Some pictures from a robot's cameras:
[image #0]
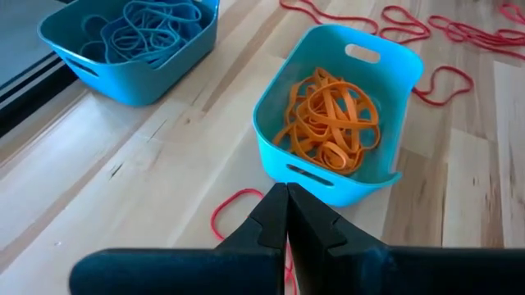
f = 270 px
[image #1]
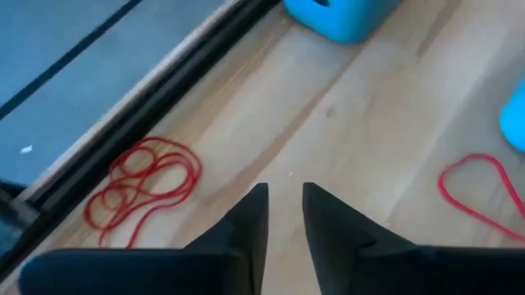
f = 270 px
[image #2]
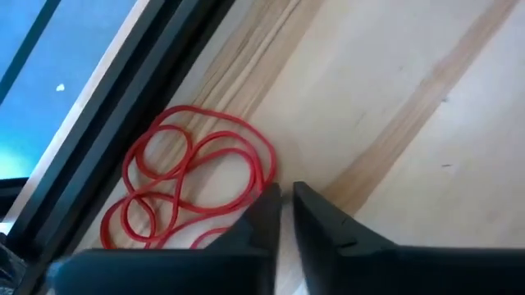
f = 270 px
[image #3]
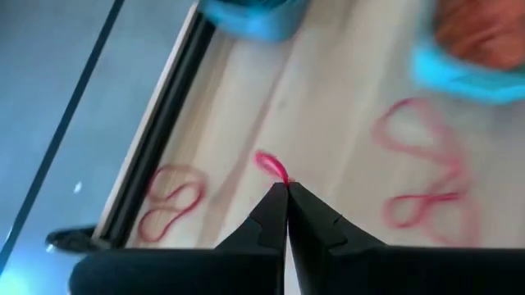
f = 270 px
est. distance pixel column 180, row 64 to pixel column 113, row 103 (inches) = 48
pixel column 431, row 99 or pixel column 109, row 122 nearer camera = pixel column 431, row 99
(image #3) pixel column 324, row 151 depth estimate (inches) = 10
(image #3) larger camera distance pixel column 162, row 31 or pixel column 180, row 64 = pixel column 162, row 31
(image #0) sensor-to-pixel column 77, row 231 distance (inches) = 7
